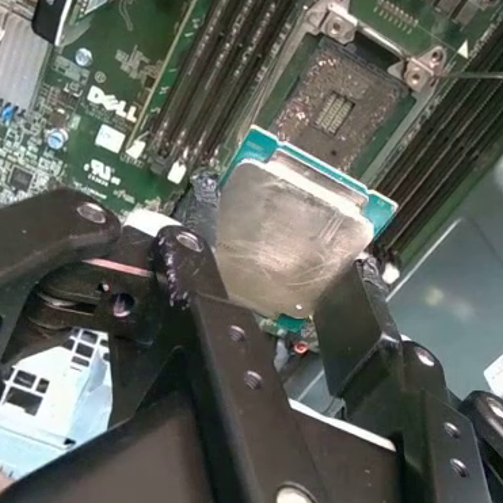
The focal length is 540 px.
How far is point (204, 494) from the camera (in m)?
0.07
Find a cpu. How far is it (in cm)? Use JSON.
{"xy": [285, 235], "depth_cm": 14.5}
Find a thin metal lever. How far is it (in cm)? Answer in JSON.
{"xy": [502, 75], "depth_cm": 25.8}
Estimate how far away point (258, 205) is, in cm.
14.0
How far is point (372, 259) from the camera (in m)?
0.15
